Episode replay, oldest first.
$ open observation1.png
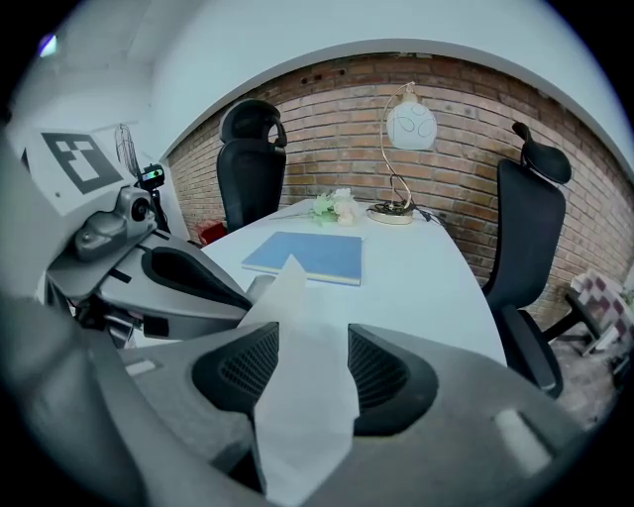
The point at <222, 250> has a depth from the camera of 32.7 centimeters.
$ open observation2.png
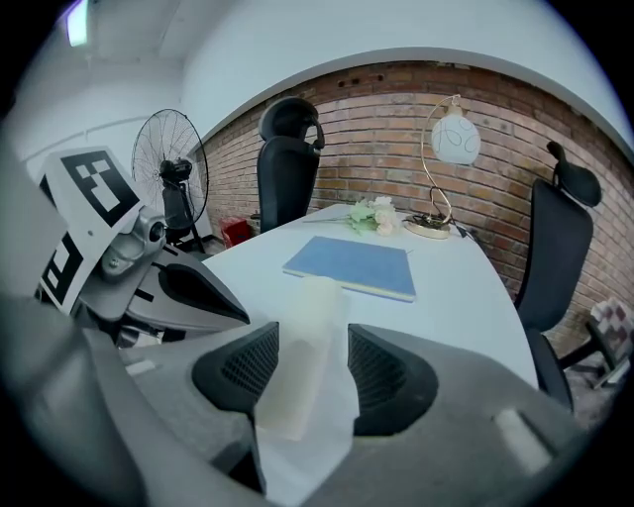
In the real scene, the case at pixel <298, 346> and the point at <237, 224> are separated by 137.6 centimeters, point to point.
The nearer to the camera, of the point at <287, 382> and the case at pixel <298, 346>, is the point at <287, 382>.
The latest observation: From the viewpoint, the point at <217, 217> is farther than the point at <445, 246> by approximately 155.3 centimeters.
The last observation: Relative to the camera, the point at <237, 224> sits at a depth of 126.5 centimeters.
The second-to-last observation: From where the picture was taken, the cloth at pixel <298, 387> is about 10.2 centimeters away.
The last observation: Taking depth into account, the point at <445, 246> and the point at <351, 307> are 33.7 centimeters apart.
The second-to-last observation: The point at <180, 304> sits 6.9 centimeters from the camera.
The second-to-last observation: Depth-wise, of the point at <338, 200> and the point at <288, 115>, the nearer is the point at <338, 200>.
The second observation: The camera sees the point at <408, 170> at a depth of 53.6 centimeters.
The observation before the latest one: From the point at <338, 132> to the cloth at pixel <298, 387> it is 81.8 centimeters.
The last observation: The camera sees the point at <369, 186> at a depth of 66.1 centimeters.
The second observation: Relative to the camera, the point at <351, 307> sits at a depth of 18.4 centimeters.
